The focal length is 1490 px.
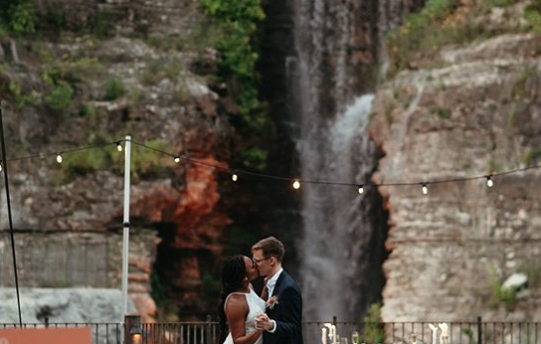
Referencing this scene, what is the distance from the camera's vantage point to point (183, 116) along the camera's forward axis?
89.7ft

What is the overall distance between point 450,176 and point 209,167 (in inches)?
177

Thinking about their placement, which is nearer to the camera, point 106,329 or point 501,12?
point 106,329

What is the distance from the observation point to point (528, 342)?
878 inches

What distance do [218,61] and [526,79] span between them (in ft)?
20.2

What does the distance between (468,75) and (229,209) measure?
5326mm

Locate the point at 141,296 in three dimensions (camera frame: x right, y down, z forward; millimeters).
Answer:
(-2246, 2178, 25903)

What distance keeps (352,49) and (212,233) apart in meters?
4.69

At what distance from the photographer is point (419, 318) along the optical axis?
25718 millimetres

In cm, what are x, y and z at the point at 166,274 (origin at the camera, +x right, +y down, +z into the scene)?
(-196, 194, 2798)

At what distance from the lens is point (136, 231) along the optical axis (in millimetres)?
26669

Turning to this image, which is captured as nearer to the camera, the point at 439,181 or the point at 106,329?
the point at 106,329

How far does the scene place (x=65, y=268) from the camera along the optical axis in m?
25.4

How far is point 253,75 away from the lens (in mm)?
29256

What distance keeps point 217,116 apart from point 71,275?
467 cm

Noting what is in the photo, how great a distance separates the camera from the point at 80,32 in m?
29.1

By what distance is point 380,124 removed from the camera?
27546 millimetres

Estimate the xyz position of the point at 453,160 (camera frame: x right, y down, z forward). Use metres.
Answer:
(3.22, -0.20, 26.28)

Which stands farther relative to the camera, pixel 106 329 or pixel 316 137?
pixel 316 137

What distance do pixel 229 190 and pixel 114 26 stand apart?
158 inches

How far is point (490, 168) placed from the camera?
25924 millimetres
